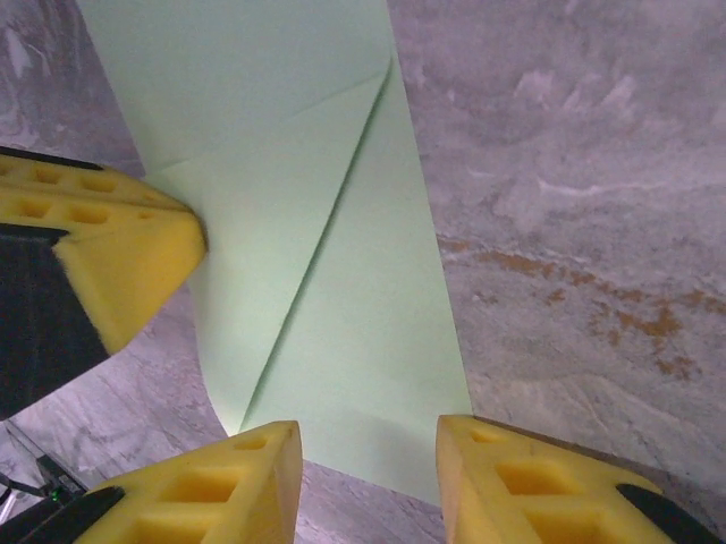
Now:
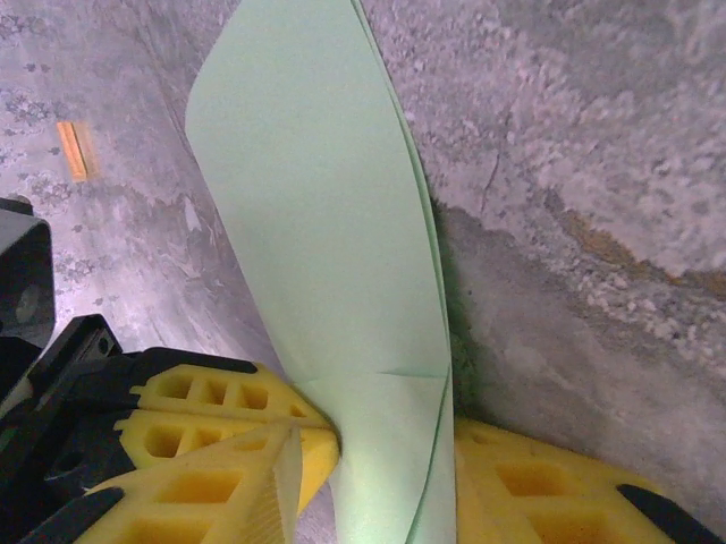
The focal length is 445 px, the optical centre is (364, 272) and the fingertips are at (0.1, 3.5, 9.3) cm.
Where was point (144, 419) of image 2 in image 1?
out of view
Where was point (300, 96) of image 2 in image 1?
out of view
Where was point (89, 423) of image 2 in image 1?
out of view
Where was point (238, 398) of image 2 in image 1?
[76, 183]
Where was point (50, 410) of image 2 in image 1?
out of view
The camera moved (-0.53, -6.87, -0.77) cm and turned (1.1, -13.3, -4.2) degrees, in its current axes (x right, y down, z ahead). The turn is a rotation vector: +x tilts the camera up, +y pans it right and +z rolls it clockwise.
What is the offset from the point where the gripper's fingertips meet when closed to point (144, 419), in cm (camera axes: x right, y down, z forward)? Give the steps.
Same point in image 1: out of view, so can't triangulate
Depth by eye ≈ 12.9 cm
Right of the camera = (x − centre x) × depth ÷ focal length = (144 − 364) × 12.9 ÷ 445 = -6.4 cm
Down from the camera = (y − centre y) × depth ÷ focal length = (419 − 272) × 12.9 ÷ 445 = 4.3 cm
From the fingertips = (right, down, depth) − fingertips = (-6.4, 4.3, 12.9) − (0.1, 3.5, 9.3) = (-6.5, 0.8, 3.6) cm
Between the fingers? no
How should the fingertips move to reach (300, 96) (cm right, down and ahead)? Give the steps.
Same point in image 1: out of view, so can't triangulate
Depth by eye ≈ 11.3 cm
Right of the camera = (x − centre x) × depth ÷ focal length = (300 − 364) × 11.3 ÷ 445 = -1.6 cm
Down from the camera = (y − centre y) × depth ÷ focal length = (96 − 272) × 11.3 ÷ 445 = -4.5 cm
From the fingertips = (right, down, depth) − fingertips = (-1.6, -4.5, 11.3) − (0.1, 3.5, 9.3) = (-1.7, -8.0, 2.0) cm
Between the fingers? no
